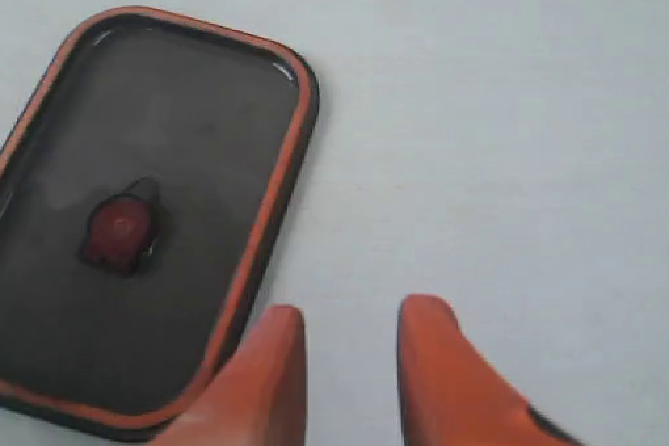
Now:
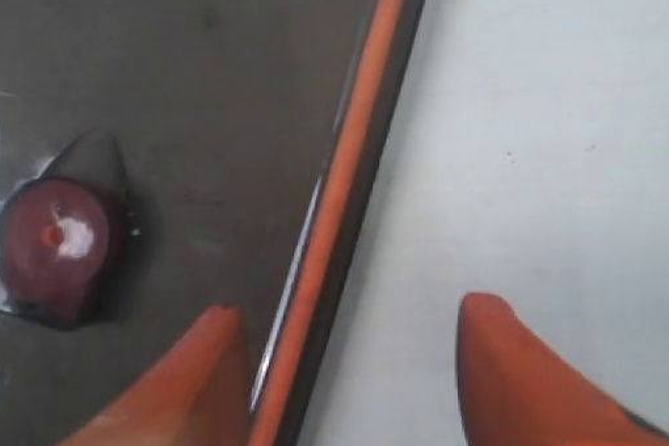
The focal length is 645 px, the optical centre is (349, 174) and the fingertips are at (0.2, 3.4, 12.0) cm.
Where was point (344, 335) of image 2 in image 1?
[267, 292]
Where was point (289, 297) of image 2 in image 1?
[238, 266]
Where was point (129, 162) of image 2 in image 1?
[162, 193]
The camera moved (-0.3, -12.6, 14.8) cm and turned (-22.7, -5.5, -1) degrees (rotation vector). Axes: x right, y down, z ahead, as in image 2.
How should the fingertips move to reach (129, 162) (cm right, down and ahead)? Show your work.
Same point in image 1: (162, 193)
Lens distortion: small
With the camera's turn undone = (162, 193) rotated by (22.7, 5.5, 1) degrees = (220, -74)
Parallax in y = -74 − 162 = -236 px
Pixels from centre = -74 − 174 = -248 px
Depth = (focal length × move down − pixels from centre × move ahead) / parallax = (645 × (-12.6) − (-248) × 14.8) / (-236) = (-8127 − (-3670.4)) / (-236) = -4456.6 / (-236) = 18.9 cm
Right of the camera = (x − centre x) × depth / focal length = (129 − 349) × 18.9 / 645 = -6.4 cm
Down from the camera = (y − centre y) × depth / focal length = (162 − 174) × 18.9 / 645 = -0.4 cm
Offset = (right, down, depth) − fingertips = (-6.4, -0.4, 18.9) − (0.2, 3.4, 12.0) = (-6.6, -3.8, 6.9) cm
Is that point where the fingertips would close? no
